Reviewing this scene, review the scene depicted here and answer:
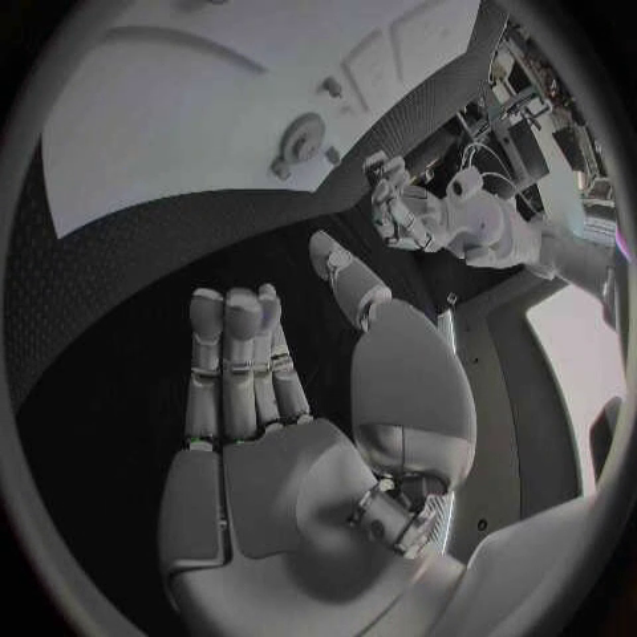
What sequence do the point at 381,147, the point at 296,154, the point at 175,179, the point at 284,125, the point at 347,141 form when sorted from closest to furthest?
the point at 175,179
the point at 284,125
the point at 296,154
the point at 347,141
the point at 381,147

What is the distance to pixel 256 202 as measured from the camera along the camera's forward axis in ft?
0.805

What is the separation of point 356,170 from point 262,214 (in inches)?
10.59

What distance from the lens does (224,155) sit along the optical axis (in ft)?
0.428

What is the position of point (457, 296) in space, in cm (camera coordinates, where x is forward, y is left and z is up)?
(234.3, -234.3, 28.5)

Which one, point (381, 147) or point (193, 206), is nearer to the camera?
point (193, 206)

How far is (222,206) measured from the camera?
0.637ft

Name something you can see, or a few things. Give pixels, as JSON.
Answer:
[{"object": "table", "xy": [159, 280]}]

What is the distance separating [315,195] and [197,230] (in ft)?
0.896

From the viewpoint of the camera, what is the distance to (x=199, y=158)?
0.368ft

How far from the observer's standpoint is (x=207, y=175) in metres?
0.135

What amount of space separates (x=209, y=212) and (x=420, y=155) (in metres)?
1.412

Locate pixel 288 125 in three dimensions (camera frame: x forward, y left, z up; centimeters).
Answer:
(14.8, 2.7, 16.7)

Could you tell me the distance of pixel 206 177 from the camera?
135 millimetres

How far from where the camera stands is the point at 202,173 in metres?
0.127

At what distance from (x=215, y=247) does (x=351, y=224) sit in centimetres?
140.4

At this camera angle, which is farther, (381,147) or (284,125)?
(381,147)

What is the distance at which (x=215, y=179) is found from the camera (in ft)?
0.482
